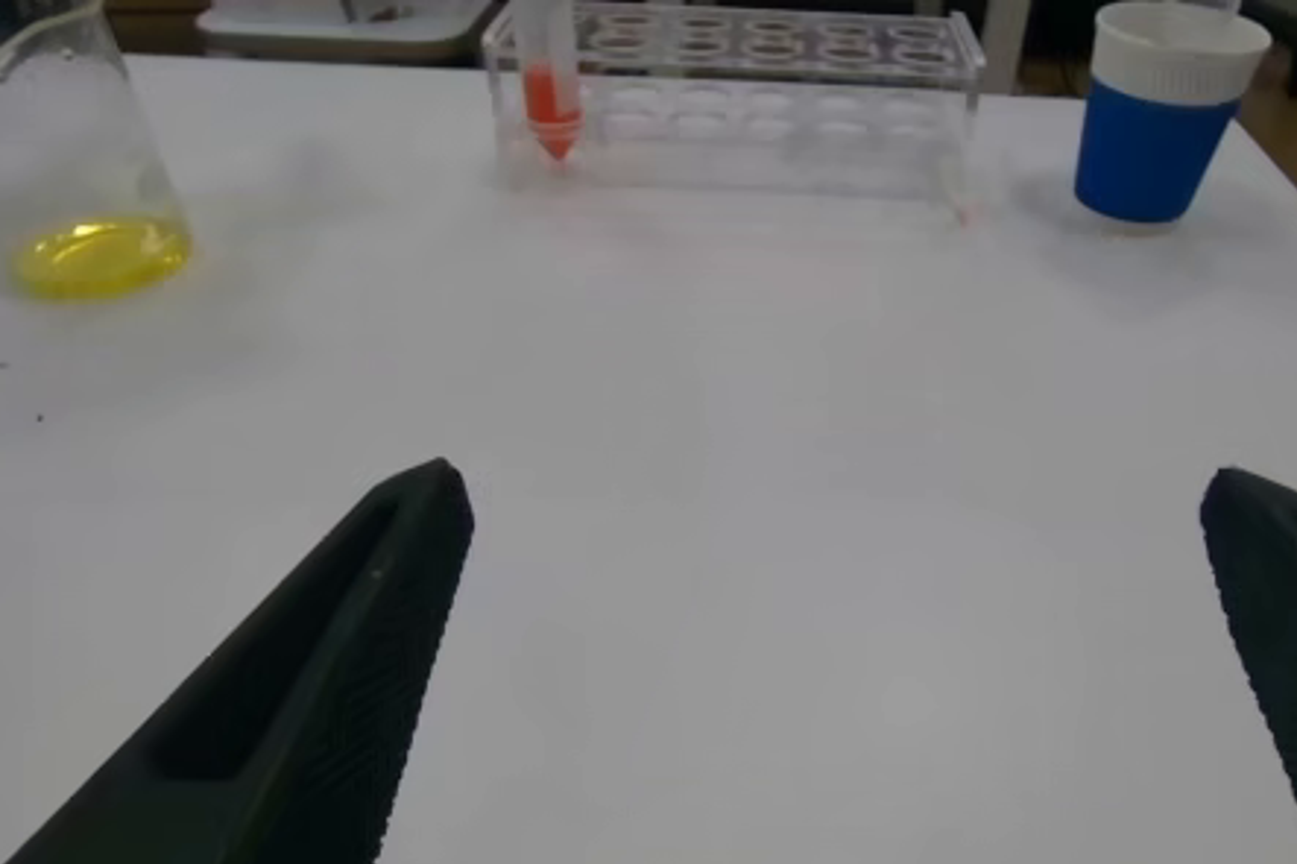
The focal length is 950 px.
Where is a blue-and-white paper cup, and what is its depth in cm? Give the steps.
Position in the image: (1178, 54)
Opposite edges: (1088, 103), (1227, 122)
Size in pixels = √((1227 − 1088)² + (122 − 103)²) = 140 px
Actual size ≈ 6.5 cm
Depth = focal length × actual size / size in pixels = 950 × 6.5 / 140 = 44.1 cm
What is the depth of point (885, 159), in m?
0.501
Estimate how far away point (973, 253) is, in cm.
46.7
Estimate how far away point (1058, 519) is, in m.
0.333
